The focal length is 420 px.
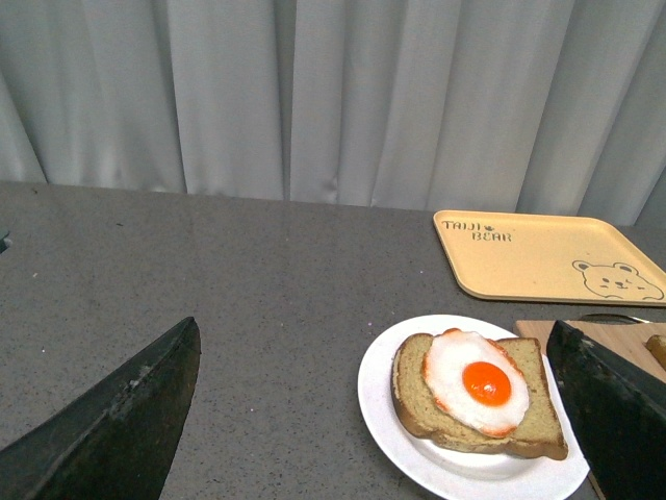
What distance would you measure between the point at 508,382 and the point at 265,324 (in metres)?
0.26

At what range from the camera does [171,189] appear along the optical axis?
2.472ft

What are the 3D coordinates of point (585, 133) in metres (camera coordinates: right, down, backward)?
(0.397, -0.192, -0.647)

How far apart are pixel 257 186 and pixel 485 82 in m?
0.40

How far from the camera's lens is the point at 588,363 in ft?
0.27

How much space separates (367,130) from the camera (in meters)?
0.66

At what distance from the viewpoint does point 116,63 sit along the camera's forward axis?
611mm

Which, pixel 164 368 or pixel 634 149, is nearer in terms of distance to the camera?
pixel 164 368

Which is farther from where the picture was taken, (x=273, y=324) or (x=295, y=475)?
(x=273, y=324)

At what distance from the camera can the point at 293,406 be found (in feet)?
1.25

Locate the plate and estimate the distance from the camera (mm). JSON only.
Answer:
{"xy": [391, 427], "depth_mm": 349}

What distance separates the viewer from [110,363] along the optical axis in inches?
16.26

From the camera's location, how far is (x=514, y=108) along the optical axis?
629mm

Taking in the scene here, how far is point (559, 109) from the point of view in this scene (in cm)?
64.5

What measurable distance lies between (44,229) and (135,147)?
0.19 meters

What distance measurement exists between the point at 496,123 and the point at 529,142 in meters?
0.06

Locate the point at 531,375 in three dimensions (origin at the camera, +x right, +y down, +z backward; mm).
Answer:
(177, 107, -368)

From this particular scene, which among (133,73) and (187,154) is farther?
(187,154)
